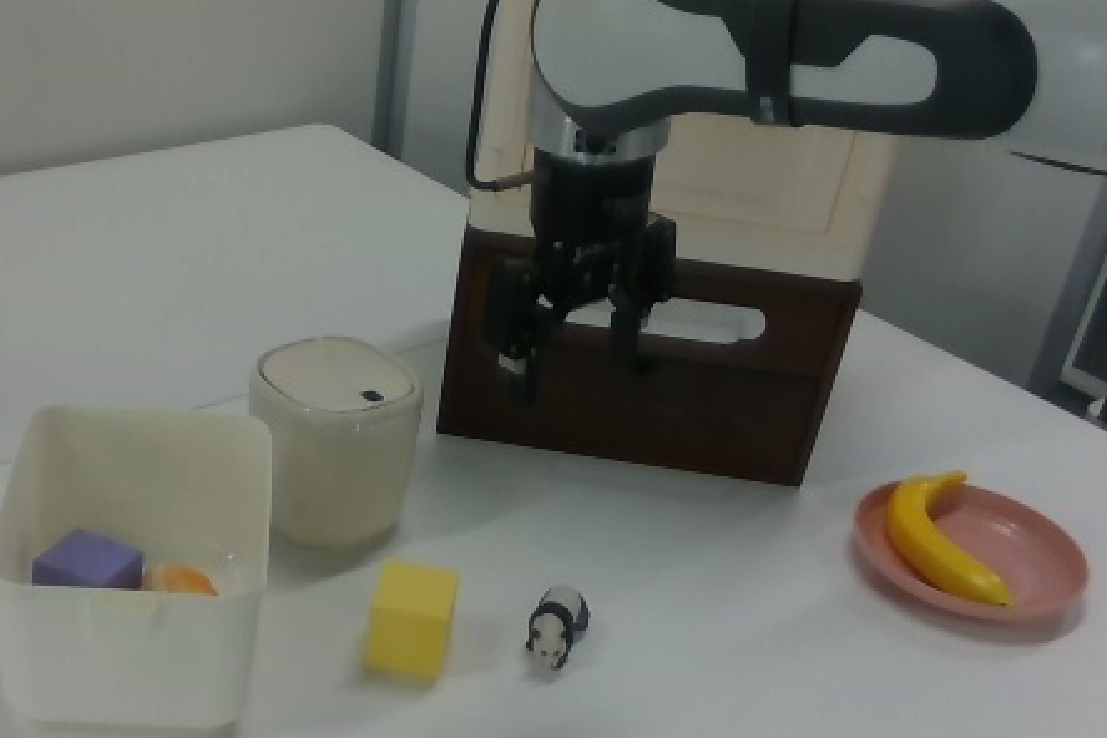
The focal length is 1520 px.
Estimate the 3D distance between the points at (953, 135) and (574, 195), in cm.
28.8
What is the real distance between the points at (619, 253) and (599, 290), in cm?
2.7
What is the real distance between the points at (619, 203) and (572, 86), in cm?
16.6
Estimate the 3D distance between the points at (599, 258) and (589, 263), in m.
0.009
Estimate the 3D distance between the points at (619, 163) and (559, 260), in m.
0.068
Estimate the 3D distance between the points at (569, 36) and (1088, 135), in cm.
24.0
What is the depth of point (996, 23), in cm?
62.5
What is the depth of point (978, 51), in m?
0.629
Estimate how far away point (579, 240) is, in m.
0.925
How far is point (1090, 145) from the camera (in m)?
0.640
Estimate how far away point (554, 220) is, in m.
0.926
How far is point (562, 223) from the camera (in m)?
0.923
